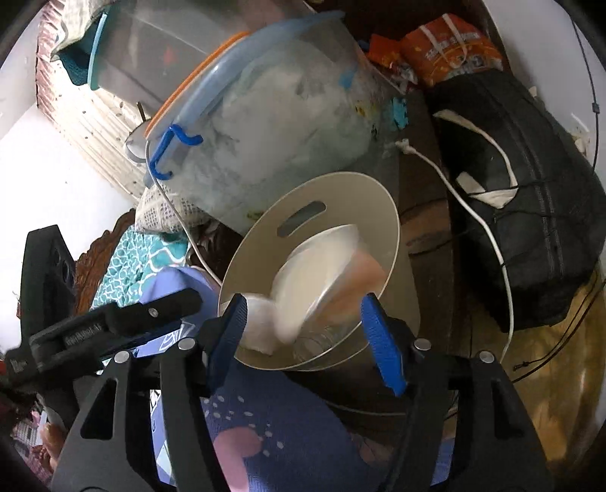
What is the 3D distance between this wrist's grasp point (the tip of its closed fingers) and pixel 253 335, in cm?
7.3

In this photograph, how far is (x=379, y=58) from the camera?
0.632 metres

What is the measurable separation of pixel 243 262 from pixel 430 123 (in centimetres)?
58.5

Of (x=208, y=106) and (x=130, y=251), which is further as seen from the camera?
(x=130, y=251)

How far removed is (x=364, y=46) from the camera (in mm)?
627

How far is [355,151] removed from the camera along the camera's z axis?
293 mm

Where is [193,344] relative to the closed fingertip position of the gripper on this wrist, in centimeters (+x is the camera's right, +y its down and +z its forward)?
(-4.0, 0.0, -5.8)

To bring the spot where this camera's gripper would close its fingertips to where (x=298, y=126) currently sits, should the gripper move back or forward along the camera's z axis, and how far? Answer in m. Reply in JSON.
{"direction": "forward", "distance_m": 0.130}

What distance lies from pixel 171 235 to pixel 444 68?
1.115m

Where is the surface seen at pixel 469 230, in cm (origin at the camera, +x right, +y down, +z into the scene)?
(27.5, -2.1, 31.3)

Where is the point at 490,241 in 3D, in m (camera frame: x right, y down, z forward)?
(0.291, -0.003, 0.274)

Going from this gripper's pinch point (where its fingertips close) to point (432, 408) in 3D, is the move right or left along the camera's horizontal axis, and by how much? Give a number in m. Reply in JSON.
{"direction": "right", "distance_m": 0.035}

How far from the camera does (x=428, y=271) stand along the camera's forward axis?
1.056ft

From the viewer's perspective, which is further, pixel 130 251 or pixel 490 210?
pixel 130 251

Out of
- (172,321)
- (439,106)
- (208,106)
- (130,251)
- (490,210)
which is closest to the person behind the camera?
(172,321)

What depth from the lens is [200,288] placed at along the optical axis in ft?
1.367

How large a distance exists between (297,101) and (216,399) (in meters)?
0.302

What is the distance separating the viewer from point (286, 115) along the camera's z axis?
24.6 centimetres

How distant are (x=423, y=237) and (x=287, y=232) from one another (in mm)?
233

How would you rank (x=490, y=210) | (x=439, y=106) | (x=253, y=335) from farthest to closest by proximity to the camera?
1. (x=439, y=106)
2. (x=490, y=210)
3. (x=253, y=335)

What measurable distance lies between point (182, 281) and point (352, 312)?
37.3cm

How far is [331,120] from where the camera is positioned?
25.7cm

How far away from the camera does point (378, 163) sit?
392mm

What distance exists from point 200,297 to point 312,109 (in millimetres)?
230

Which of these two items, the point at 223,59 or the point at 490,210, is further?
the point at 490,210

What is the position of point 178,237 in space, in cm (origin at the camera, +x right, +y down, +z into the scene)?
(-40.9, -1.7, 69.3)

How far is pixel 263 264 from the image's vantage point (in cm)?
28.7
